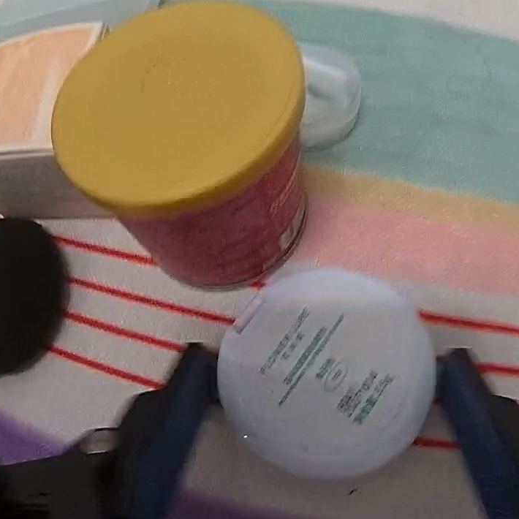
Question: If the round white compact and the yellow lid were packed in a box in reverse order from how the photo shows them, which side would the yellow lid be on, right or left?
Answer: Right

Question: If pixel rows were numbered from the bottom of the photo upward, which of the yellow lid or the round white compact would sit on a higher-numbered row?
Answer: The yellow lid

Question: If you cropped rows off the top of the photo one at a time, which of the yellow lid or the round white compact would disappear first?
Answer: The yellow lid

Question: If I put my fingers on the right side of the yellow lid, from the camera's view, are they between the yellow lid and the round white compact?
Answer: Yes

